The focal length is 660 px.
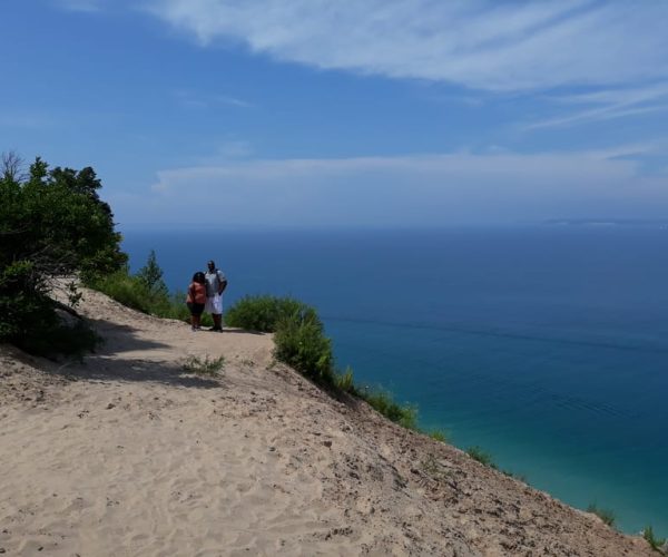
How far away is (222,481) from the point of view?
6.96 m

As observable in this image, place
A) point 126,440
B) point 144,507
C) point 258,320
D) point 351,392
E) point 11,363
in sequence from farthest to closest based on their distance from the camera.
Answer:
point 258,320
point 351,392
point 11,363
point 126,440
point 144,507

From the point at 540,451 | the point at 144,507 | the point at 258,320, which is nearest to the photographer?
the point at 144,507

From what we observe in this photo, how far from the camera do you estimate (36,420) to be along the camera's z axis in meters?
8.09

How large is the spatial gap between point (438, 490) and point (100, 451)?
435cm

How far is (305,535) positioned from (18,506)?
2.57 metres

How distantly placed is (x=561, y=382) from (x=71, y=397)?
97.0 ft

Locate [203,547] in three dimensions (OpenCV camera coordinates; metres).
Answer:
(-1.11, 2.28, 5.57)

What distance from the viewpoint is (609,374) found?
35.9 m

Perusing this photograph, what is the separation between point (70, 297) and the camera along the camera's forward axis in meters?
12.2

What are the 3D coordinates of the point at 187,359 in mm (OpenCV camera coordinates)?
(-2808, 1548, 12586)

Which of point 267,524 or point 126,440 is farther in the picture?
point 126,440

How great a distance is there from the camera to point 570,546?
8.88 m

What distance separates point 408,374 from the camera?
34125 mm

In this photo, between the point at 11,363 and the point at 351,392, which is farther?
the point at 351,392

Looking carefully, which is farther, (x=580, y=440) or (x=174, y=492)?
(x=580, y=440)

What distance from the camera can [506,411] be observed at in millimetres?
27844

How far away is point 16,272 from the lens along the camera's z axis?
10555 mm

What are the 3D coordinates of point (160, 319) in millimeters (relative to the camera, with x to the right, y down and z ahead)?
(-4868, 1143, 18453)

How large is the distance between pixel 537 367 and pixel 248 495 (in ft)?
110

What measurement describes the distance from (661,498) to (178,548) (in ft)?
59.5

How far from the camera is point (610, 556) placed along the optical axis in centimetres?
934

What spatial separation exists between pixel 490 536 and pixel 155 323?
464 inches
